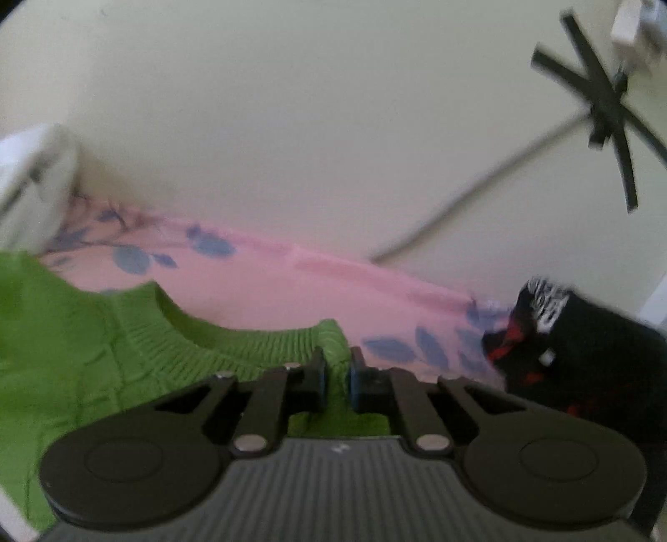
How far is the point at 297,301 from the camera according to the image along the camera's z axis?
0.903ft

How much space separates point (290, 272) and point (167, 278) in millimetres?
119

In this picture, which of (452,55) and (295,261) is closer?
(452,55)

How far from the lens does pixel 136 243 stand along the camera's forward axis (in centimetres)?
26.6

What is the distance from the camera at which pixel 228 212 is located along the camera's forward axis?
0.942 feet

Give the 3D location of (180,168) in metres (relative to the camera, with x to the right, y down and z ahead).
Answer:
(-0.161, -0.105, 0.260)

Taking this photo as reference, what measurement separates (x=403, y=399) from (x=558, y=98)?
296mm

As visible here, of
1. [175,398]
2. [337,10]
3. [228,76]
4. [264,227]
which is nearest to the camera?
[175,398]

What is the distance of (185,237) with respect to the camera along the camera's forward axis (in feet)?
0.955

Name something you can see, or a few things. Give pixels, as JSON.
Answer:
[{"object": "black patterned garment", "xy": [575, 346]}, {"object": "sweater", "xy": [334, 346]}, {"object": "ribbed neckline", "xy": [209, 338]}]

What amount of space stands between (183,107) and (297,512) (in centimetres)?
30.3

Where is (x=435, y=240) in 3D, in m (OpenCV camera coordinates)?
(0.090, -0.033, 0.292)

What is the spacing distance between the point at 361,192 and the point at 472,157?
0.350ft

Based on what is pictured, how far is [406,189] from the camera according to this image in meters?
0.265

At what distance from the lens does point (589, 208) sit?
255 millimetres

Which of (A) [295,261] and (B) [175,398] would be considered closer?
(B) [175,398]

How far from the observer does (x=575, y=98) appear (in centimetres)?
19.3

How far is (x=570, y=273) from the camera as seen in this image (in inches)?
11.92
